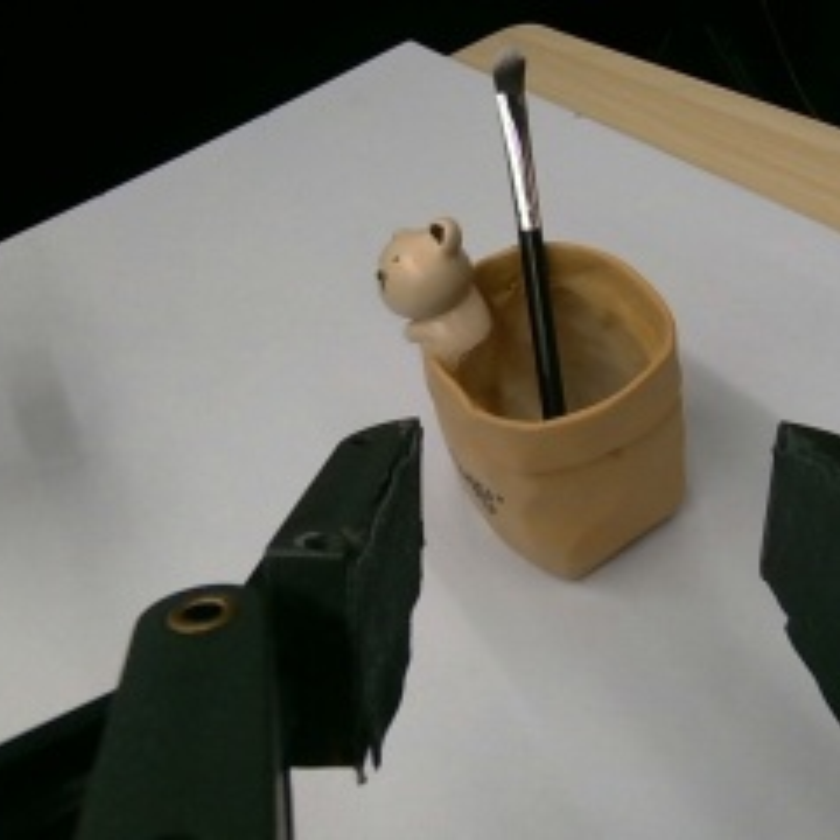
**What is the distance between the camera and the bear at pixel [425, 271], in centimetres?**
~20.3 cm

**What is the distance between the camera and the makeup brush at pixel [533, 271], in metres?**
~0.226 m

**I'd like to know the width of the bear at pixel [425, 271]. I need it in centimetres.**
~2.2 cm

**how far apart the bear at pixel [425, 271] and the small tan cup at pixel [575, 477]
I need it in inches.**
~2.7 in

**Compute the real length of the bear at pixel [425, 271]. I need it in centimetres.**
~3.9 cm

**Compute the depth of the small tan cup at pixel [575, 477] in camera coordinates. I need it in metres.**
~0.203 m

